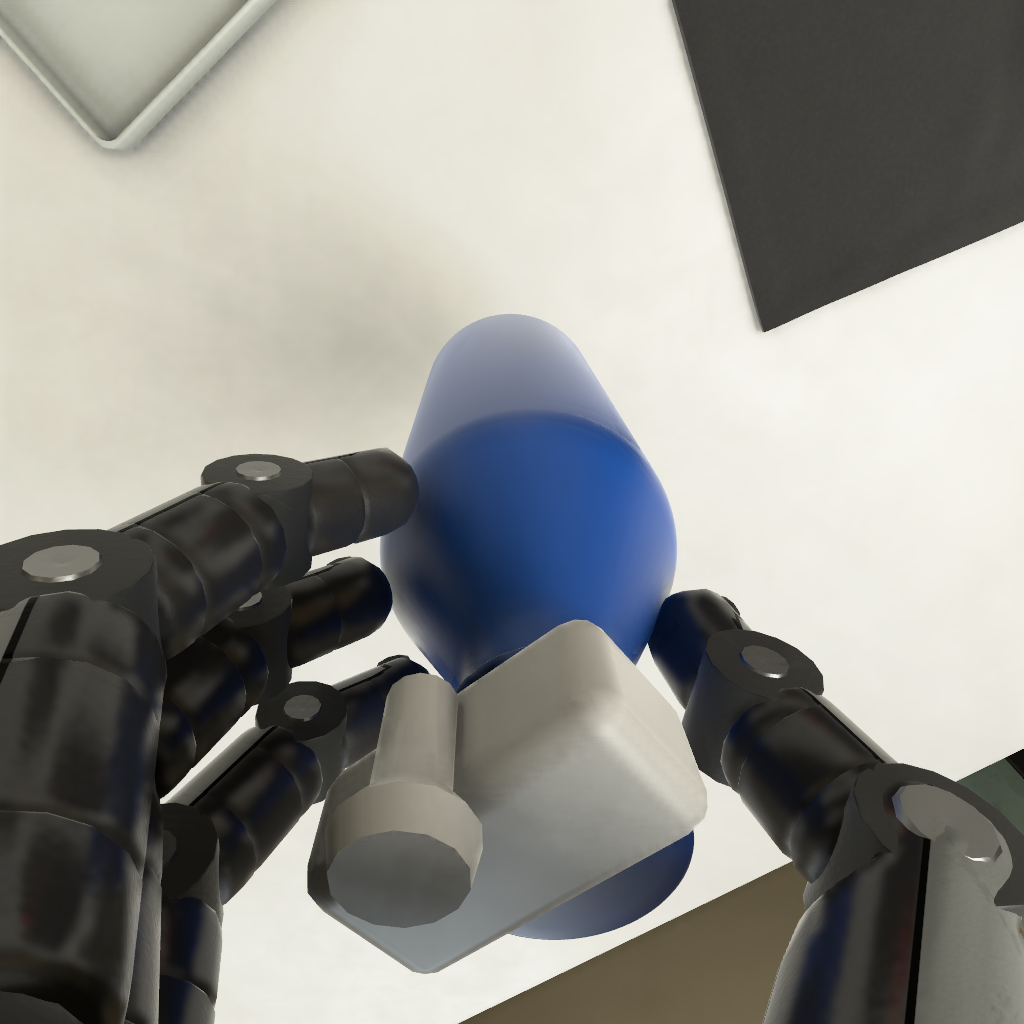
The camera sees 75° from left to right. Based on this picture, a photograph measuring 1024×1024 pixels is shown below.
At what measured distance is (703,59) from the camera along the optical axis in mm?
310

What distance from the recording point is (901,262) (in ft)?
1.146

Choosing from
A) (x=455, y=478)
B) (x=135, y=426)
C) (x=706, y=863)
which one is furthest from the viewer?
(x=706, y=863)

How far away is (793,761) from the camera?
0.313 feet

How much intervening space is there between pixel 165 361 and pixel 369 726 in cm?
31.5

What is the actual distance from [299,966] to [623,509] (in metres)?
0.647

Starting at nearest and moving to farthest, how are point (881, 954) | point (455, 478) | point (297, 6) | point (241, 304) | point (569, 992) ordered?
point (881, 954)
point (455, 478)
point (297, 6)
point (241, 304)
point (569, 992)

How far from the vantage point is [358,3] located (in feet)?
0.992

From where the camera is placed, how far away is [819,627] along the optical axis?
452 millimetres

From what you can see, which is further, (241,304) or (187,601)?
(241,304)

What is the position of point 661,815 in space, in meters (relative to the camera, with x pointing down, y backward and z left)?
(0.030, -0.066, -0.015)

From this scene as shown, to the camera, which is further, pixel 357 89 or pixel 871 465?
pixel 871 465

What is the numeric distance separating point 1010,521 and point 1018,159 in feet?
0.693

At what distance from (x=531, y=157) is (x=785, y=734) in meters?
0.312

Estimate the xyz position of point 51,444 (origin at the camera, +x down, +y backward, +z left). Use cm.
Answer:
(-3.9, -38.5, 26.5)

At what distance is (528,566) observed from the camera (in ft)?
0.360

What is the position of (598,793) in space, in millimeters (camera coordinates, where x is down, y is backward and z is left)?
(27, -65, -8)

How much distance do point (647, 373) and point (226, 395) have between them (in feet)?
0.777

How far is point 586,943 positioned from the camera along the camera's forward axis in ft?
1.921

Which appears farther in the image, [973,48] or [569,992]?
[569,992]

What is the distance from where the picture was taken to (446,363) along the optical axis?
21.2 centimetres

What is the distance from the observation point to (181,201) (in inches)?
13.15

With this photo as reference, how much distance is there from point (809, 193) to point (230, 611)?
13.96 inches
